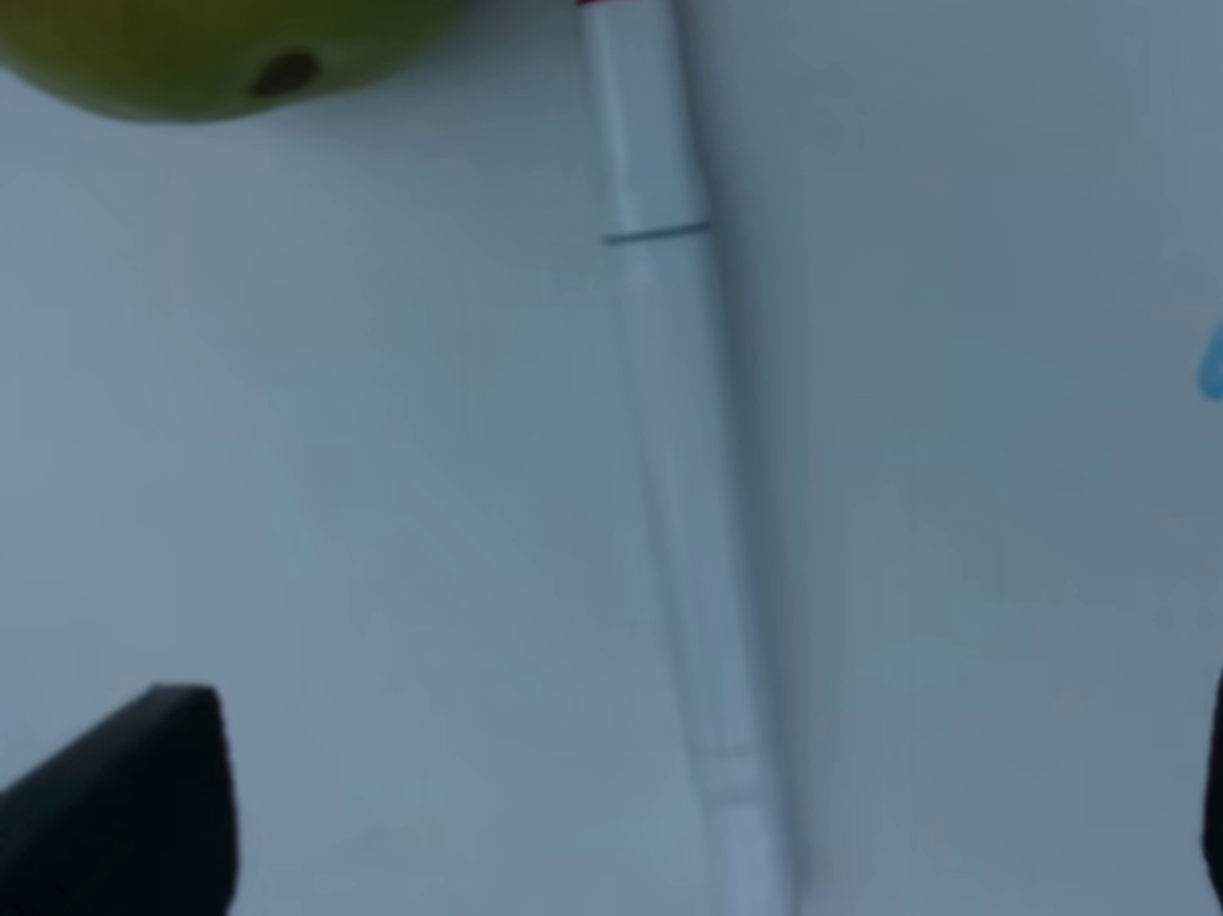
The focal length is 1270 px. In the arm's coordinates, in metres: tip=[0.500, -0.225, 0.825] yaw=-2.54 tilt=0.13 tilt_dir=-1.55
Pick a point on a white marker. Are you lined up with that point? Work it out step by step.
White marker: at (661, 248)
Where the gripper would land: (661, 453)
Error right in the picture: about 0.000 m
Error up in the picture: about 0.034 m
Picture right, in the arm's axes = (cos(yaw), sin(yaw)) = (cos(-2.54), sin(-2.54)) = (-0.824, -0.566)
Picture up, in the arm's axes = (-sin(yaw), cos(yaw)) = (0.566, -0.824)
Move = error right * picture right + error up * picture up = 0.000 * (-0.824, -0.566) + 0.034 * (0.566, -0.824) = (0.019, -0.028) m
Goal = tip + move = (0.500, -0.225) + (0.019, -0.028) = (0.519, -0.253) m
Length of the move = sqrt(0.019^2 + (-0.028)^2) = 0.034 m
Lined up (within 0.02 m)? 0.034 >= 0.02, so no
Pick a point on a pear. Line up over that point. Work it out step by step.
Pear: at (161, 11)
Where the gripper would land: (661, 453)
Error right in the picture: about -0.056 m
Error up in the picture: about 0.067 m
Picture right, in the arm's axes = (cos(yaw), sin(yaw)) = (cos(-2.54), sin(-2.54)) = (-0.824, -0.566)
Picture up, in the arm's axes = (-sin(yaw), cos(yaw)) = (0.566, -0.824)
Move = error right * picture right + error up * picture up = -0.056 * (-0.824, -0.566) + 0.067 * (0.566, -0.824) = (0.084, -0.024) m
Goal = tip + move = (0.500, -0.225) + (0.084, -0.024) = (0.584, -0.249) m
Length of the move = sqrt(0.084^2 + (-0.024)^2) = 0.087 m
Lined up before moving (within 0.02 m)? 0.087 >= 0.02, so no
